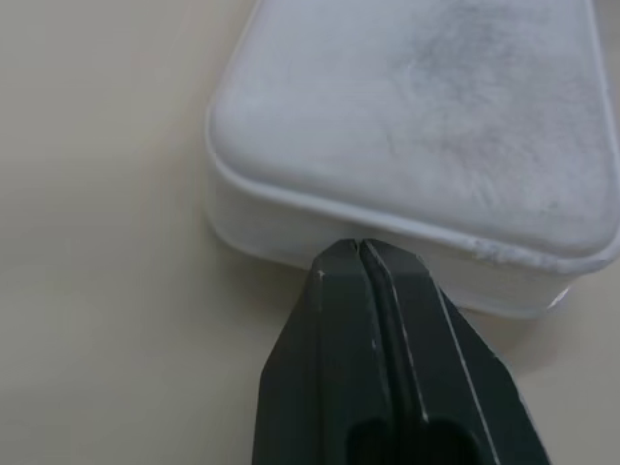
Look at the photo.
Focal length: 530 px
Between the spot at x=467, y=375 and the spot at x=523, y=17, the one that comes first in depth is the spot at x=467, y=375.
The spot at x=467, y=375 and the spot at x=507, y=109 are 2.5 inches apart.
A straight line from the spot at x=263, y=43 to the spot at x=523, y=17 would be 2.5 inches long.
